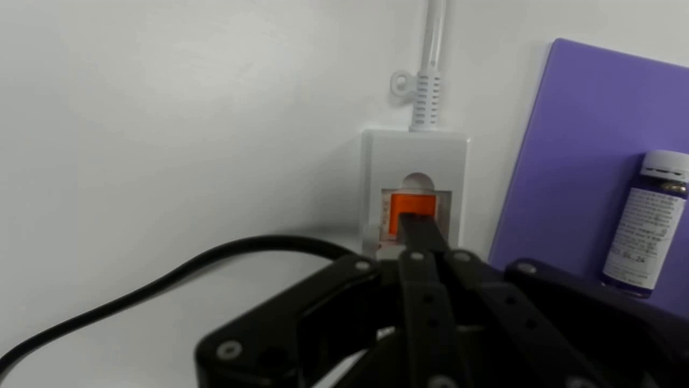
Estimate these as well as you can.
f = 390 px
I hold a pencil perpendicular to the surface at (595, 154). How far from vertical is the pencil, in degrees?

1

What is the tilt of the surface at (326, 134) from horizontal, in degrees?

0

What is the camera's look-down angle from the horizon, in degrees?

81

